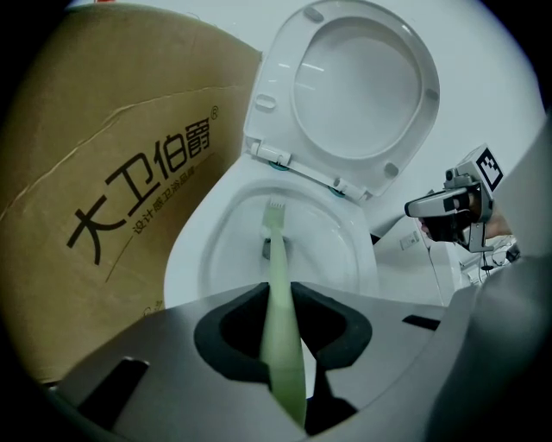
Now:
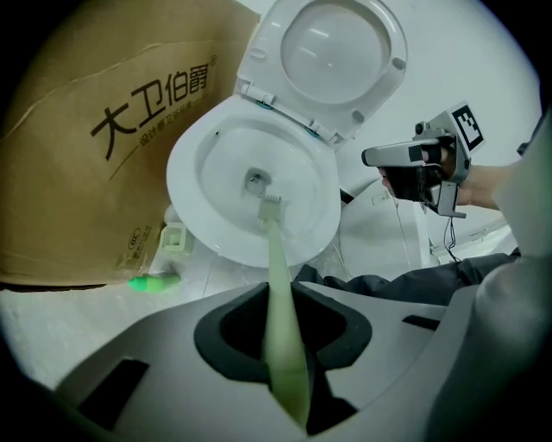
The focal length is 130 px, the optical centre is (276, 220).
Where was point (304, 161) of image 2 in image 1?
[330, 227]
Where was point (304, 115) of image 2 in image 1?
[327, 174]
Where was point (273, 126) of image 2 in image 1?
[292, 191]
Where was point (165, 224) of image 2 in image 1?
hidden
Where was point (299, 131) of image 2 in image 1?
[323, 194]
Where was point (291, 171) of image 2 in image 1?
[316, 237]
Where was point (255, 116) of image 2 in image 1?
[270, 182]
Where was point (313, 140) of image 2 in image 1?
[340, 202]
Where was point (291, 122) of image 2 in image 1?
[313, 183]
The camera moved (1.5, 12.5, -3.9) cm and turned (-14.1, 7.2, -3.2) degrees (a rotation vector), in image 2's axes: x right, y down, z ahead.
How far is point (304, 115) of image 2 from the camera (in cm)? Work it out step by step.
Match in image 1: (327, 174)
Lens distortion: too large to triangulate
Depth by eye ≈ 30.9 cm
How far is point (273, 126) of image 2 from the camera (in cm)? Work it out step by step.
Match in image 1: (292, 191)
Lens distortion: too large to triangulate
Depth by eye ≈ 32.4 cm
